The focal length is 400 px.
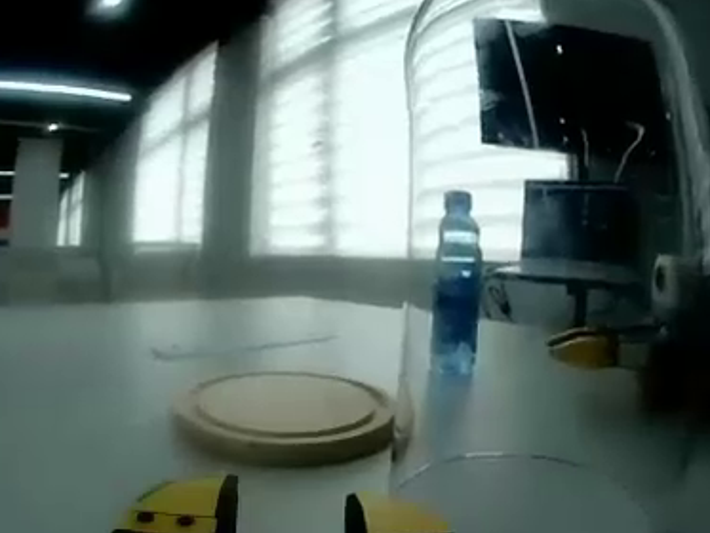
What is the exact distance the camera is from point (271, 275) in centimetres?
221.9

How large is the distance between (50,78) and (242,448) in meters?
4.260

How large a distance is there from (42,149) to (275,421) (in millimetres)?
5512

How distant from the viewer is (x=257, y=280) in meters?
2.291

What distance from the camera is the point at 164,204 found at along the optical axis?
3202 millimetres

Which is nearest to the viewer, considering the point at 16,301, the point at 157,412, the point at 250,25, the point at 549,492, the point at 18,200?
the point at 549,492

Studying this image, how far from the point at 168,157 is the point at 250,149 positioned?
1.293 m

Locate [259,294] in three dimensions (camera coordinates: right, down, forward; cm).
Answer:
(-54.7, 15.5, 227.5)

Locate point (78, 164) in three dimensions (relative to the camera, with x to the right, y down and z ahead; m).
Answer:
(-3.594, -1.473, 4.337)

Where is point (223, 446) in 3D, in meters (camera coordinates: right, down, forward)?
(-0.080, 0.111, 0.222)

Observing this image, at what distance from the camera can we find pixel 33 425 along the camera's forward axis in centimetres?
20.6

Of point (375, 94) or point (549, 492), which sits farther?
point (375, 94)

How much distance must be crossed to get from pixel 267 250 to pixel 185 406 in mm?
2041

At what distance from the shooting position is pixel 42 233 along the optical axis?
3865 mm

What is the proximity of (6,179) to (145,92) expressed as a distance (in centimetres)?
219.5

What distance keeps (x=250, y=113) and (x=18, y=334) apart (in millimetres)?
2299

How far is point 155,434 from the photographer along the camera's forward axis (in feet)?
0.771

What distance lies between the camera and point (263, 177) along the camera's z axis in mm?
2334

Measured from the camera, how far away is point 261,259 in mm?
2285

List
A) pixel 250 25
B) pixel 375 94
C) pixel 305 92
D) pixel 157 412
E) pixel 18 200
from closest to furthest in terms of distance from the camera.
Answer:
pixel 157 412 < pixel 375 94 < pixel 305 92 < pixel 250 25 < pixel 18 200

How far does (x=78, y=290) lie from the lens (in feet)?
3.011

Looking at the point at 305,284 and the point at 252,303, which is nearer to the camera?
the point at 252,303
